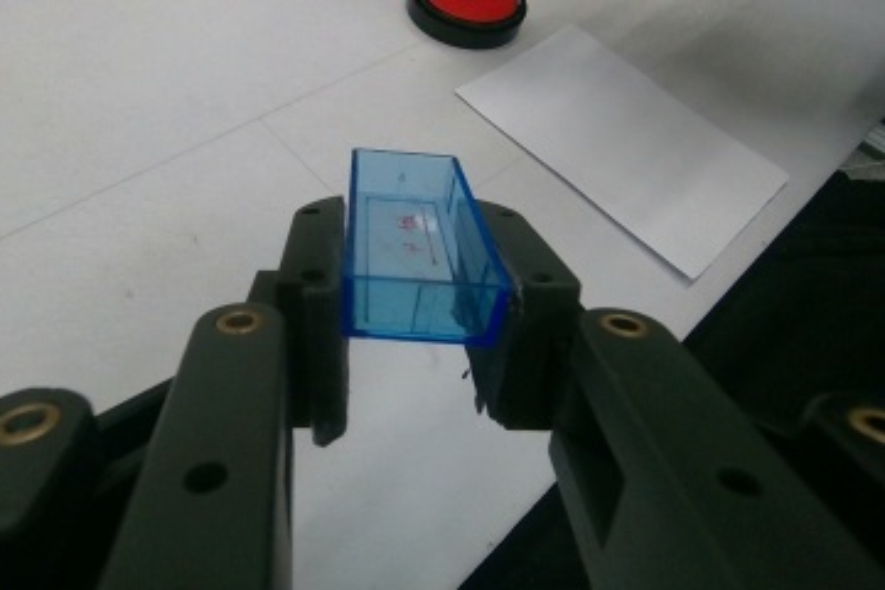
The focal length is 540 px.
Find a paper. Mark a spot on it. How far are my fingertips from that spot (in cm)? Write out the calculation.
Where the fingertips would meet: at (390, 272), depth ≈ 10.8 cm
Paper: at (682, 185), depth ≈ 26.5 cm
Forward = object depth - fingertip depth = 26.5 - 10.8 = 15.7 cm
Right of the fingertips ≈ 15.3 cm
Down from the fingertips ≈ -5.0 cm
Distance = √(forward² + right² + down²) = √(15.7² + 15.3² + (-5.0)²) = 22.5 cm
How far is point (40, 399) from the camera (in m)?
0.066
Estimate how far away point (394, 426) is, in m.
0.187
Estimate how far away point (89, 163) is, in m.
0.227
